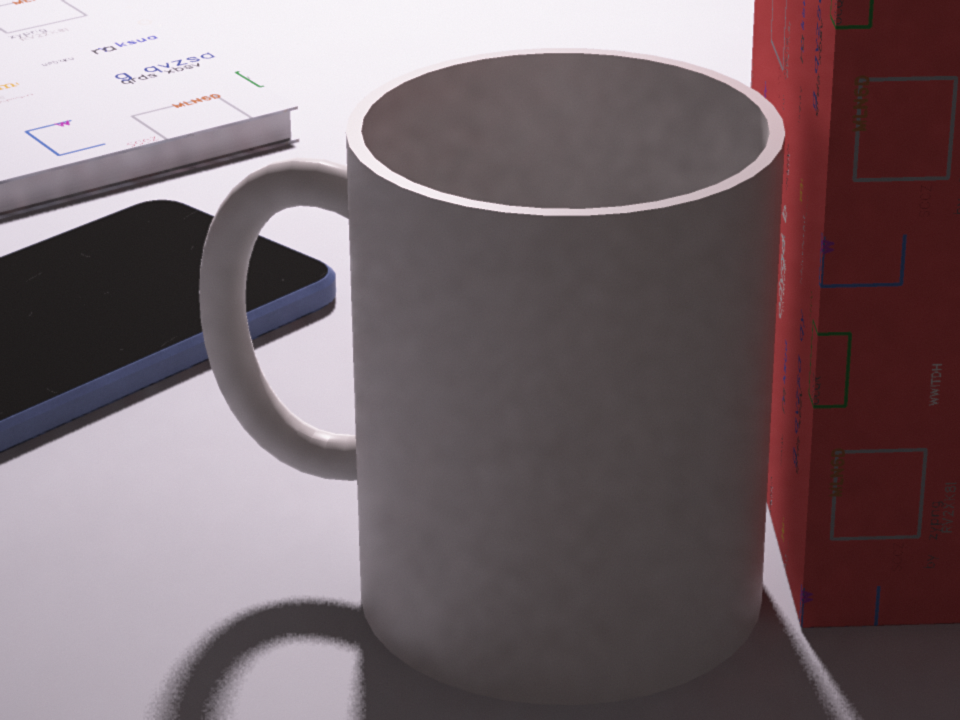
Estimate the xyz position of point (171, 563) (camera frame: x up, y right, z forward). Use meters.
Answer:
(-0.045, -0.068, 0.577)

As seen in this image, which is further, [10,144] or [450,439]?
[10,144]

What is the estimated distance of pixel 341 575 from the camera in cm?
57.2

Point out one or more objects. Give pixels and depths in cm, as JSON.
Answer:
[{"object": "mug", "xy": [541, 364], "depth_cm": 49.3}]

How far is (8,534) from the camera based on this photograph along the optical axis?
0.588 metres

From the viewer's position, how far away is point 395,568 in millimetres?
533

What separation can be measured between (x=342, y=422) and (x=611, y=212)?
16.9cm

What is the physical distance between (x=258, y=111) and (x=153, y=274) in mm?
107

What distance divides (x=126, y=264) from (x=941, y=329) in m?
0.254

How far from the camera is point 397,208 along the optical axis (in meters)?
0.493

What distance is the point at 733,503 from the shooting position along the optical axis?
525mm

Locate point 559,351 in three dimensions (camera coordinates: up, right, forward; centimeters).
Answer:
(0.2, 1.5, 49.1)

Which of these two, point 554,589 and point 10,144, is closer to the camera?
point 554,589

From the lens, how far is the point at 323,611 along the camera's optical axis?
0.559m

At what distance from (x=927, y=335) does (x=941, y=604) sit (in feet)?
0.209

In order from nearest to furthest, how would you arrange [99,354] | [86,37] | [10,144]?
[99,354], [10,144], [86,37]

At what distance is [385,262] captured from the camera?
0.502m

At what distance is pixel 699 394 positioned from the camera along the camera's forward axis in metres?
0.504
